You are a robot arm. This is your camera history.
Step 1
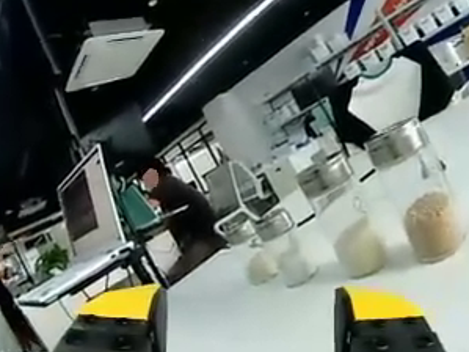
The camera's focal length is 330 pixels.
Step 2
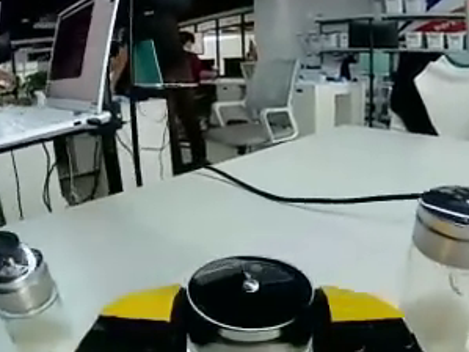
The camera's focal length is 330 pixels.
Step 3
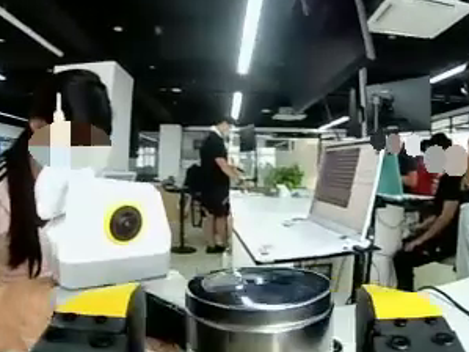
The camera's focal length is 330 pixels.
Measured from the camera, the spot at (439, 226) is 174.6 cm away.
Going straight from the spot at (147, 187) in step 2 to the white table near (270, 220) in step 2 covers 23.2 cm.
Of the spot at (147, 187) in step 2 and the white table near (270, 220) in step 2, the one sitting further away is the spot at (147, 187) in step 2.
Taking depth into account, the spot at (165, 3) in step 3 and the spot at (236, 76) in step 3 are 224.9 cm apart.
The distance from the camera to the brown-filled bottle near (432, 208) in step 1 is 23.8 cm.
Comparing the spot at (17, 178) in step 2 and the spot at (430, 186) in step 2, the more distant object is the spot at (17, 178) in step 2.
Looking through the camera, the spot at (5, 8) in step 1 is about 62.0 cm away.
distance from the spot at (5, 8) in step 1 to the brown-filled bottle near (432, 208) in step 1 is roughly 95.8 cm
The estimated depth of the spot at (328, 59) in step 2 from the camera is 515.9 cm.
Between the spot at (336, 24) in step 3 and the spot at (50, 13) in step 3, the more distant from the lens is the spot at (50, 13) in step 3.
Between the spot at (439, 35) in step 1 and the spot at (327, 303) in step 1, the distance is 487.6 cm.
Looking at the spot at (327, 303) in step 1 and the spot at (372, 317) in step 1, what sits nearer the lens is the spot at (372, 317) in step 1.
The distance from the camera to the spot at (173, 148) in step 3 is 591.7 cm.
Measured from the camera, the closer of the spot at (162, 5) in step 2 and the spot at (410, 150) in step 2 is the spot at (410, 150) in step 2.
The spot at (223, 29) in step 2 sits 567.9 cm from the camera.
